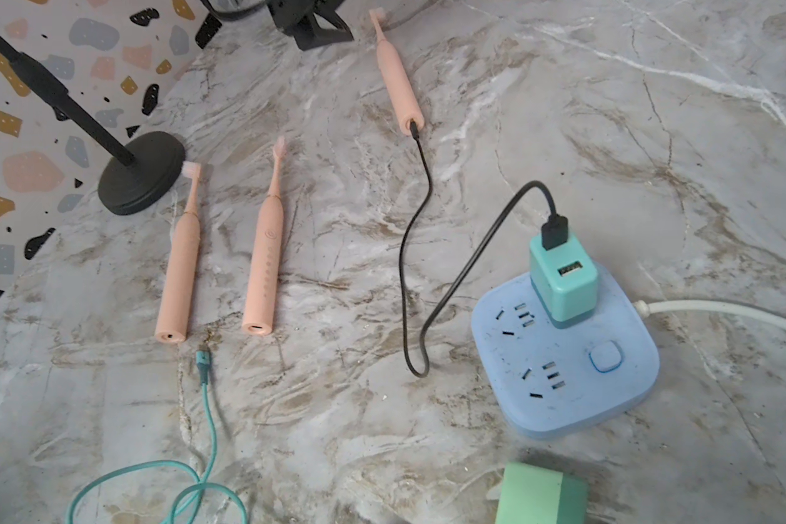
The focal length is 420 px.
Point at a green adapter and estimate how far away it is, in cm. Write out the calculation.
Pixel: (539, 511)
Opposite edges: (498, 503), (584, 521)
Span in pixels = sqrt((584 - 498)^2 + (521 - 503)^2) = 88 px
Actual span: about 4.5 cm
Depth = focal length * actual span / span in pixels = 420 * 4.5 / 88 = 21.5 cm
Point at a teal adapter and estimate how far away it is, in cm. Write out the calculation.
Pixel: (562, 282)
Opposite edges: (550, 248), (585, 317)
Span in pixels = sqrt((585 - 550)^2 + (317 - 248)^2) = 77 px
Actual span: about 4.5 cm
Depth = focal length * actual span / span in pixels = 420 * 4.5 / 77 = 24.5 cm
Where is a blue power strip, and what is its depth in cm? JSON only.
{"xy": [621, 391], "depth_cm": 23.9}
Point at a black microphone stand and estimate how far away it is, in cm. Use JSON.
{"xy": [141, 173], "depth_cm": 50.1}
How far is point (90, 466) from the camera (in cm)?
35.9
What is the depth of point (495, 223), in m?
0.35
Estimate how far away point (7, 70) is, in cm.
50.8
